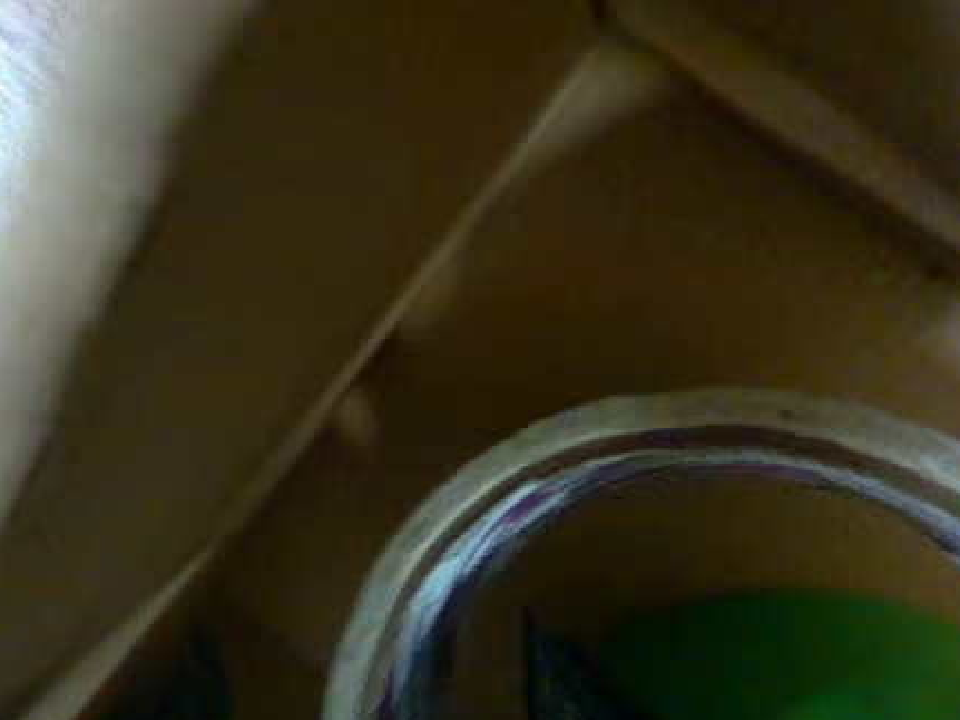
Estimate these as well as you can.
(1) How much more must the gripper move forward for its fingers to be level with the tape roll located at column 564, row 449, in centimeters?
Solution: 3.9 centimeters.
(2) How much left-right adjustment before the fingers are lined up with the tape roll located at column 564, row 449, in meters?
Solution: Right 0.032 meters.
